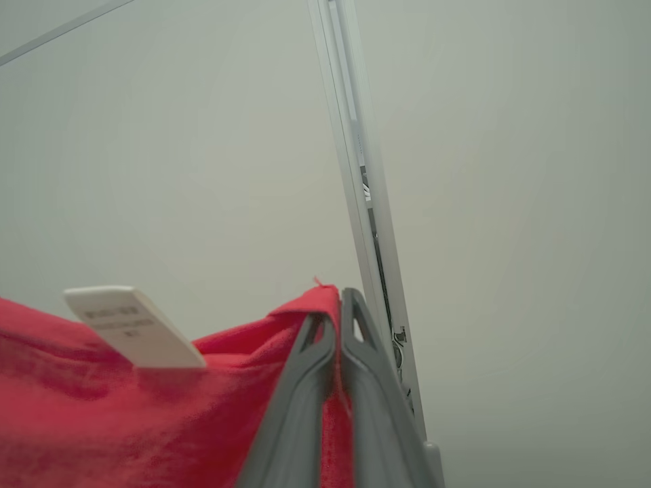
**Is pixel column 152, row 224 less than 100 cm away from where the picture was taken?**
yep

**How far away does pixel column 244, row 186 sit from the point where this was shot? Give it in centimetres.**
69.2 cm

**Between pixel column 358, row 226 and pixel column 152, row 224, how far is it? Give it in centimetres.**
46.1 cm

**Give me the range from the camera to pixel column 401, row 69. Give it in centimetres.**
59.7 cm

